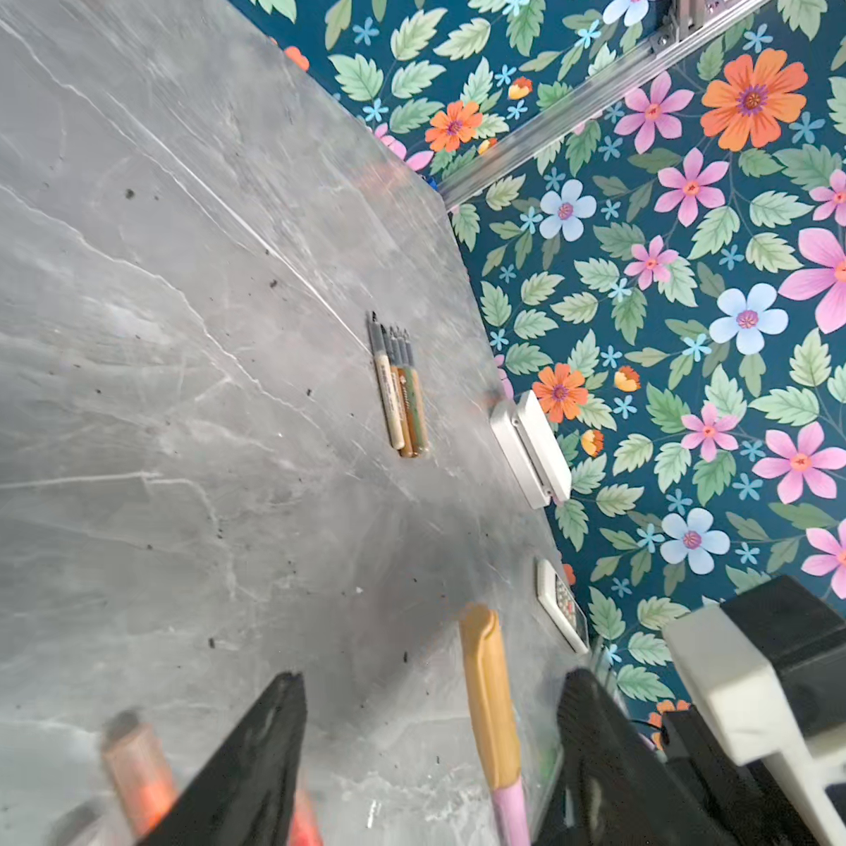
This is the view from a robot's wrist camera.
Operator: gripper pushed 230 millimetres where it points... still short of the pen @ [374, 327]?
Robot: Yep
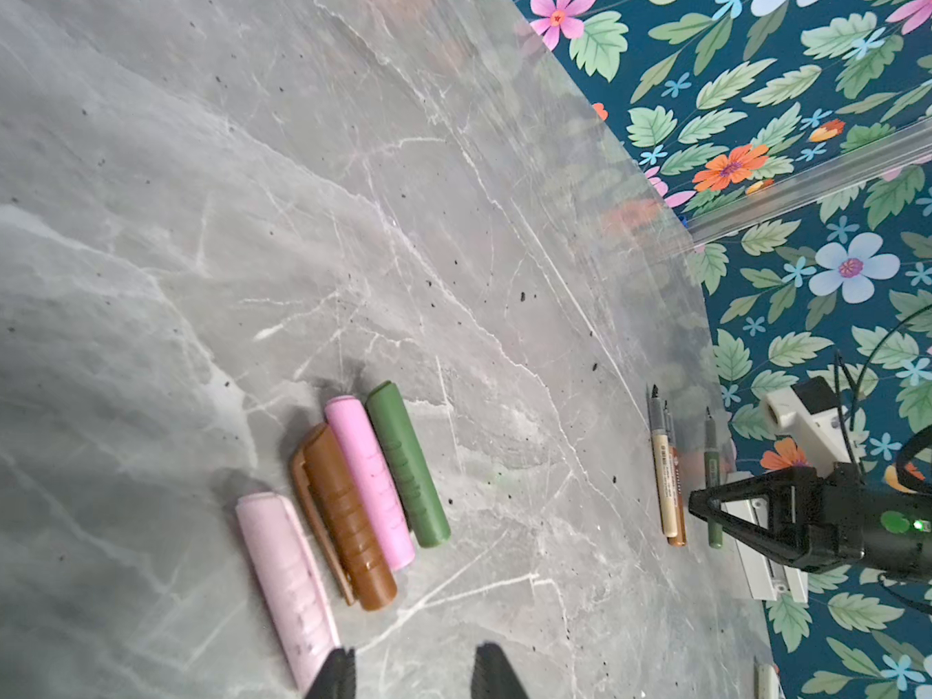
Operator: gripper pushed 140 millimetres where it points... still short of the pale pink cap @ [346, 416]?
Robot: Nope
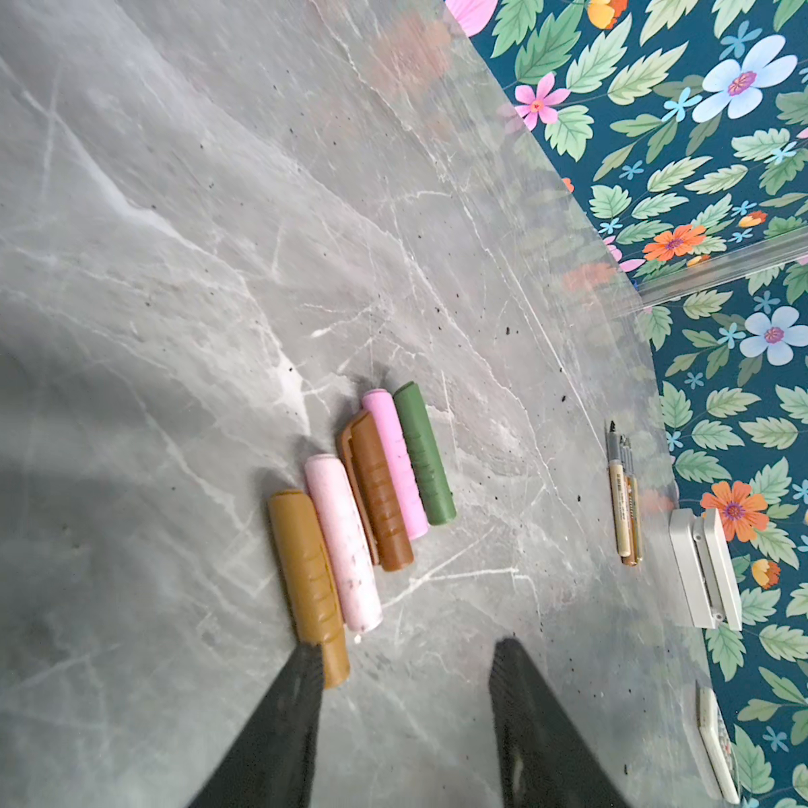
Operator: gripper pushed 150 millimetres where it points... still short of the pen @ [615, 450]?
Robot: Yep
